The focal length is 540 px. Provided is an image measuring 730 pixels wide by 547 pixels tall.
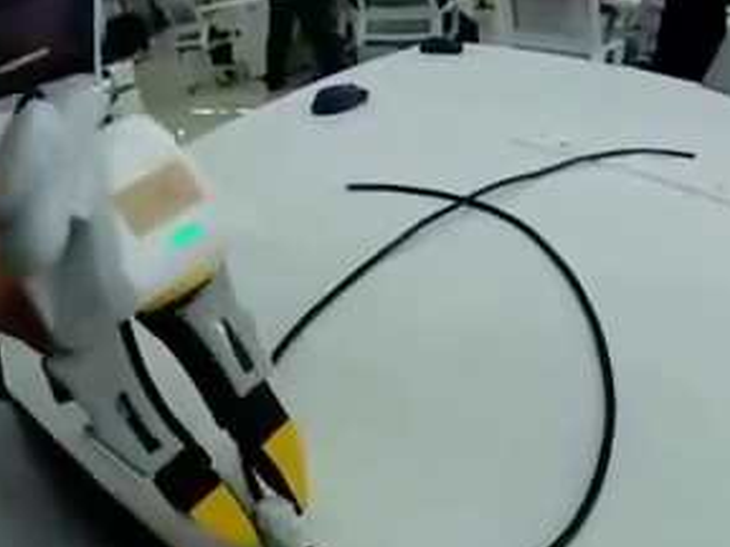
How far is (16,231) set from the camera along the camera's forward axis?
131mm

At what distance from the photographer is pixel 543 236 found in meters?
0.44

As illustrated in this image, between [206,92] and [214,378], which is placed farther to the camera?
[206,92]

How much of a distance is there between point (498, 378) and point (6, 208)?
0.894 feet

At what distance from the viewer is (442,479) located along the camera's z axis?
0.26 m

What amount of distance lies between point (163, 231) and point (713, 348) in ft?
1.14

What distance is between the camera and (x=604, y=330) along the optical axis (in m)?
0.34

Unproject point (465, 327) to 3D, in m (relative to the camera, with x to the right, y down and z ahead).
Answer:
(0.067, 0.036, 0.354)

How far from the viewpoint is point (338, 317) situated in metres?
0.38

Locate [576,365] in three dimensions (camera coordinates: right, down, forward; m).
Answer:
(0.133, 0.054, 0.315)

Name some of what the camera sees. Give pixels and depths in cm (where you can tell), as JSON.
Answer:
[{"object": "cable", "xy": [607, 376]}, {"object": "gland", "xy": [280, 530], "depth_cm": 21.4}]

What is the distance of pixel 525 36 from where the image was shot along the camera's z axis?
224.5cm

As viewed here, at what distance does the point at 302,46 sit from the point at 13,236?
13.938 feet

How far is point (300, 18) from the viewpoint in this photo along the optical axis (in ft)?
11.67

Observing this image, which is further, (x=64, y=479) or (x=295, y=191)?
(x=295, y=191)

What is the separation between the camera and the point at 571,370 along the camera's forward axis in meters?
0.31

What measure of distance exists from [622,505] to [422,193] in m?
0.36

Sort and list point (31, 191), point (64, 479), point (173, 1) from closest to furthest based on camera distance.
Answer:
point (31, 191) → point (64, 479) → point (173, 1)
